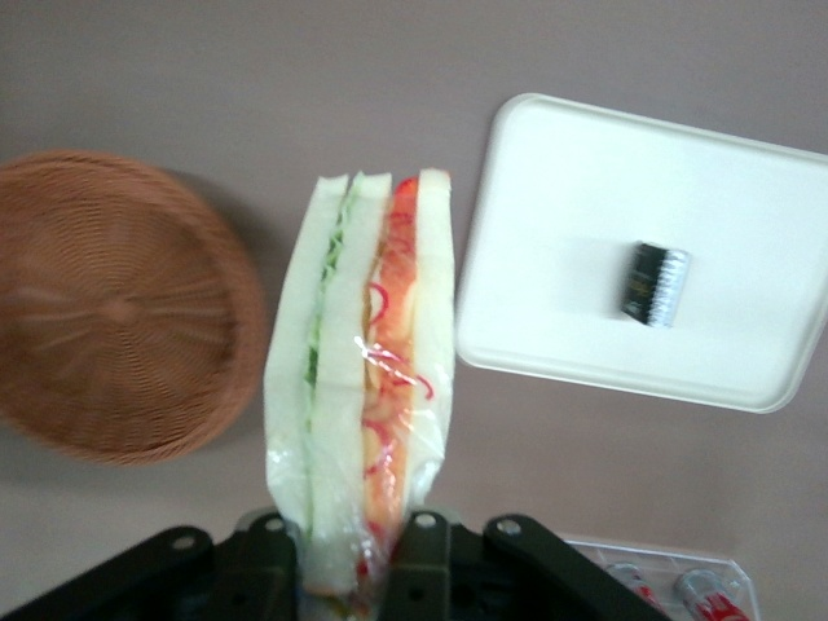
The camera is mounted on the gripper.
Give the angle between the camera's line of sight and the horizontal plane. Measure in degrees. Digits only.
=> 75
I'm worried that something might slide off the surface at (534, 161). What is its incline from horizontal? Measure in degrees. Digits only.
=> 0
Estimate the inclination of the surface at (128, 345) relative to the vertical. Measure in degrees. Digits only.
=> 90
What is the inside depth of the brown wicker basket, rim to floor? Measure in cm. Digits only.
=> 4.5
